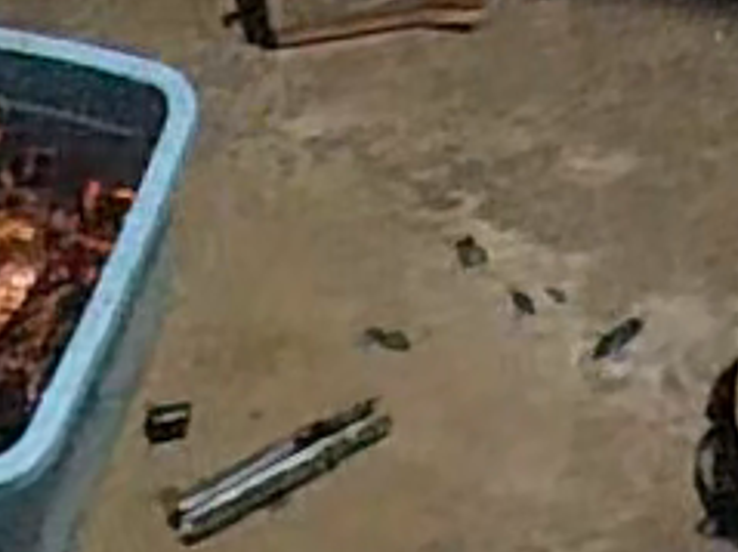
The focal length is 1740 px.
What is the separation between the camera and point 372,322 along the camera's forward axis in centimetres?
98.1

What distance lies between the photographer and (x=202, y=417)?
0.94 m

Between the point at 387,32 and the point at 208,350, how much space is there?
256 millimetres

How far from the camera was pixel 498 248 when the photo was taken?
1.00 metres

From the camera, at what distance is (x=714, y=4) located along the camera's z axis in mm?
1095

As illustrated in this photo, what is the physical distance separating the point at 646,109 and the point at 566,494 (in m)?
0.26

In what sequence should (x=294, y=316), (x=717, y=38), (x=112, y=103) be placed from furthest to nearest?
(x=717, y=38)
(x=294, y=316)
(x=112, y=103)

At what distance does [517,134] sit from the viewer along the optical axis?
1.05m

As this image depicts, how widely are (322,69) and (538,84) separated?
132mm

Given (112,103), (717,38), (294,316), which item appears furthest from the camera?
(717,38)

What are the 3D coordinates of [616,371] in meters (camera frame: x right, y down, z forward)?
(0.128, 0.050, 0.955)

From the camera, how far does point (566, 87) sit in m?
1.07

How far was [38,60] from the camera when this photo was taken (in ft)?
2.89

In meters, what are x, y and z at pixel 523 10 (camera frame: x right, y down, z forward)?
(0.096, -0.168, 1.119)

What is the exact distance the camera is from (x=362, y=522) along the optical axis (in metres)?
0.91

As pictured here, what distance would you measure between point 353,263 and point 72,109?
205 mm

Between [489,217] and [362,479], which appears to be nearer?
[362,479]

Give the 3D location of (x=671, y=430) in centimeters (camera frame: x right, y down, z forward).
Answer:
(15.3, 7.9, 93.5)

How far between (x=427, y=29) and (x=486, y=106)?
0.07m

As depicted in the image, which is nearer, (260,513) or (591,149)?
(260,513)

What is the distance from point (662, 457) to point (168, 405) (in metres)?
0.26

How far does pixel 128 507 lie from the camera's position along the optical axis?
35.65 inches

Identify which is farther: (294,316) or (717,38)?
(717,38)
